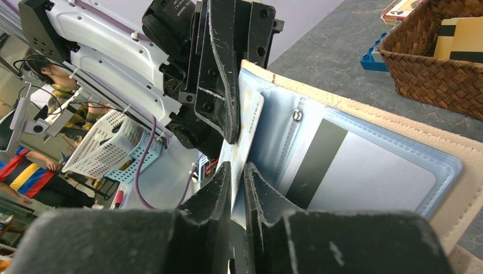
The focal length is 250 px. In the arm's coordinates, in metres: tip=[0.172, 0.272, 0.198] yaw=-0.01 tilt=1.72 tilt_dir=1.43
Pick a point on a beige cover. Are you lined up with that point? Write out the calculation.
Beige cover: at (462, 205)
Spot straight below the gripper: (360, 269)
Gap right in the picture ≈ 0.085 m
Gap up in the picture ≈ -0.051 m (as if seen from straight overhead; perspective puts the point's pixel above the landing spot)
Picture right, in the arm's axes = (cos(yaw), sin(yaw)) = (cos(-0.01), sin(-0.01)) = (1.000, -0.010)
Picture up, in the arm's axes = (-sin(yaw), cos(yaw)) = (0.010, 1.000)
Move = gap right × picture right + gap up × picture up = 0.085 × (1.000, -0.010) + (-0.051) × (0.010, 1.000) = (0.084, -0.052) m
New position = tip + move = (0.172, 0.272) + (0.084, -0.052) = (0.256, 0.220) m
Length of the move = √(0.084² + (-0.052)²) = 0.099 m
Lined up (within 0.02 m)? 0.099 ≥ 0.02, so no
